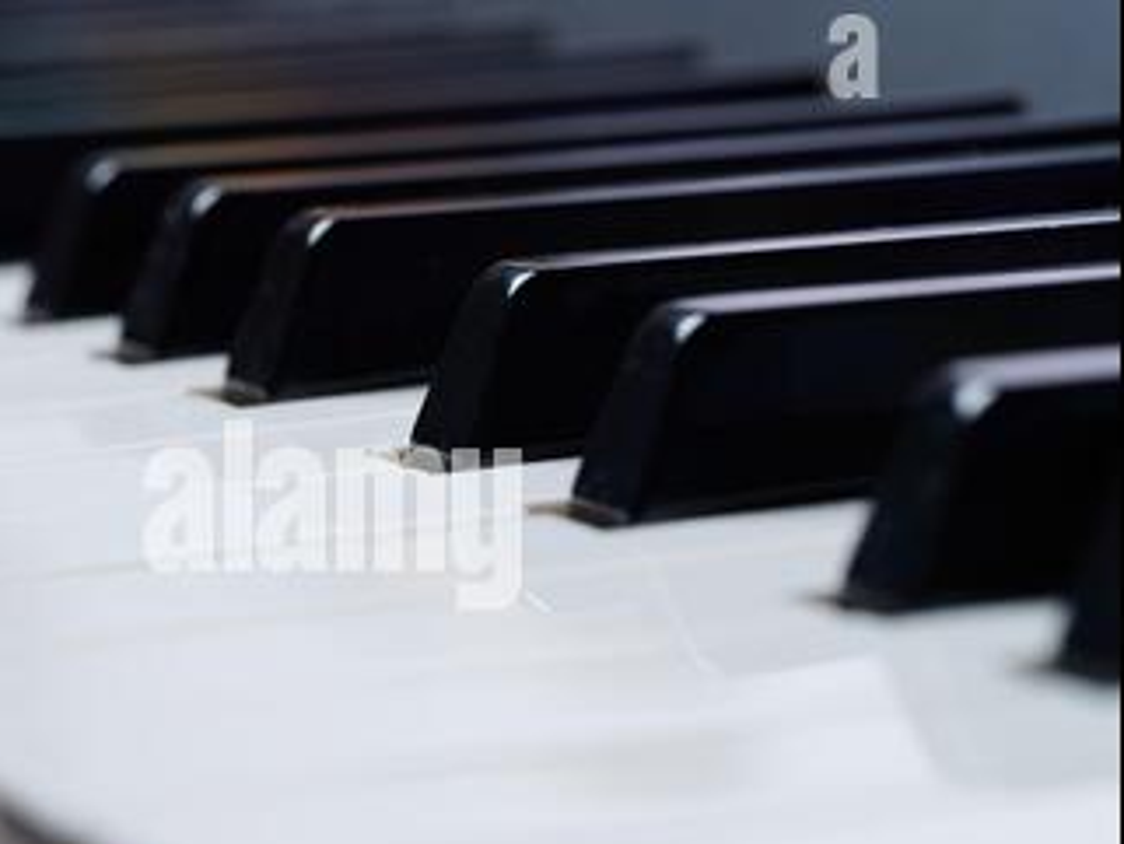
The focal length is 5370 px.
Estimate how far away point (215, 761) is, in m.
0.294
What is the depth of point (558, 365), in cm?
36.7
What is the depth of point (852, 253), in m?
0.375
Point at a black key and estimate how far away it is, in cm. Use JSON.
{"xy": [152, 176], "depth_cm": 44.7}
